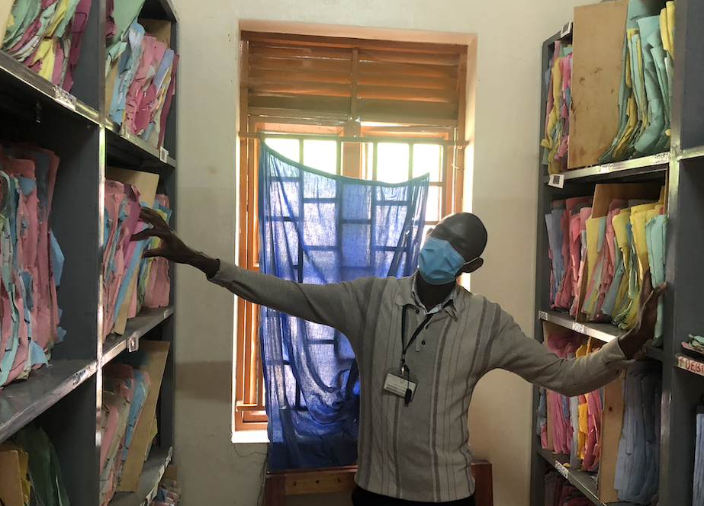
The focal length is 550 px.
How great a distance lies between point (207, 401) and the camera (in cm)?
221

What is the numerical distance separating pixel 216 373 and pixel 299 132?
1.09 meters

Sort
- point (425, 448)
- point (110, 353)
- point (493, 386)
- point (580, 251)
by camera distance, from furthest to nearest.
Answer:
point (493, 386), point (580, 251), point (425, 448), point (110, 353)

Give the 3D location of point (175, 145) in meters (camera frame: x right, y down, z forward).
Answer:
(-0.69, -0.42, 2.13)

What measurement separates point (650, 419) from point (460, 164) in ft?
4.12

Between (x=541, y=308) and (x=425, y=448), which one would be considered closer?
(x=425, y=448)

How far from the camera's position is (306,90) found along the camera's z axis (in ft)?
7.80

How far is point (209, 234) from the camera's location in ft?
7.11

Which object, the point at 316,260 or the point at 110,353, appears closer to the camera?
the point at 110,353

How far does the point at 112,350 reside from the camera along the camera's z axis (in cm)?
129

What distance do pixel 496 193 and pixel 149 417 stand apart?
1.58 metres

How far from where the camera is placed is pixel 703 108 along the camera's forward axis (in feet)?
4.48

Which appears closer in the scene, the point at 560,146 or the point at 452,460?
the point at 452,460

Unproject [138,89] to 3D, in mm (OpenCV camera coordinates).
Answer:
(-614, -471, 1573)

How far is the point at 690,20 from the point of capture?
1361 millimetres

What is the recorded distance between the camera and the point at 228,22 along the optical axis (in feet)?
7.08

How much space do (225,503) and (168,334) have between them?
0.74m

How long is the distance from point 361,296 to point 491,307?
41 centimetres

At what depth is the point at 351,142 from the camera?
91.8 inches

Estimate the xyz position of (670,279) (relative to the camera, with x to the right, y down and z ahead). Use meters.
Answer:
(0.82, 0.07, 1.41)

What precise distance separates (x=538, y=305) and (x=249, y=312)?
1.22 m

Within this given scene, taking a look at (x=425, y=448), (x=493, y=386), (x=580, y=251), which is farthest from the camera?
(x=493, y=386)

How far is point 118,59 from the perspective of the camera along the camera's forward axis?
4.47ft
